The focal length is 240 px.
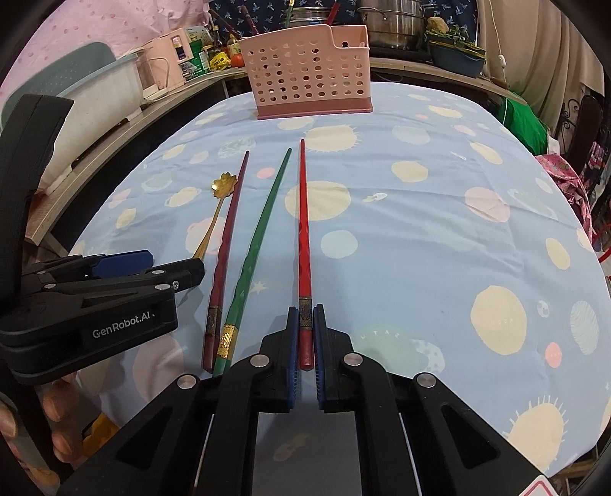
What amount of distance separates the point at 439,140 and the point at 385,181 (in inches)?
4.81

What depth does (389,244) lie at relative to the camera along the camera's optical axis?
15.2cm

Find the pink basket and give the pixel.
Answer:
(311, 73)

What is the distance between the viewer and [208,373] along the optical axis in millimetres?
115

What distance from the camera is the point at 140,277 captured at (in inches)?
3.75

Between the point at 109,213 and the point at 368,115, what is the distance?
0.400 metres

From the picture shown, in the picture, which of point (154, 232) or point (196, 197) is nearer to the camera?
point (154, 232)

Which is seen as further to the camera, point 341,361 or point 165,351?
point 165,351

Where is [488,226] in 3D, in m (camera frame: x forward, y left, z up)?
(0.147, -0.145, 0.024)

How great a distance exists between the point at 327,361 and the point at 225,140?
0.328 m

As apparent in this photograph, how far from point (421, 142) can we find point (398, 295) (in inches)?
7.81

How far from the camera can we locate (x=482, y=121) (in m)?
0.281

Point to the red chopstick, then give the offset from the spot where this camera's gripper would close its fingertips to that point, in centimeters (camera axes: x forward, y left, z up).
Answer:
[302,229], offset (3.8, 0.4, 5.6)

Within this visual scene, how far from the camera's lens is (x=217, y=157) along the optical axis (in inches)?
10.56

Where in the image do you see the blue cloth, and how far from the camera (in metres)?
[420,237], 0.151 metres

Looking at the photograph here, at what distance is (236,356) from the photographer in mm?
120

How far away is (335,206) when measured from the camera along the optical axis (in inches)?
7.13

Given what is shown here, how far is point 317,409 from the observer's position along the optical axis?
9.8 cm

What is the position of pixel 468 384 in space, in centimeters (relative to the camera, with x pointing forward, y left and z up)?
(9.0, -8.5, -6.8)
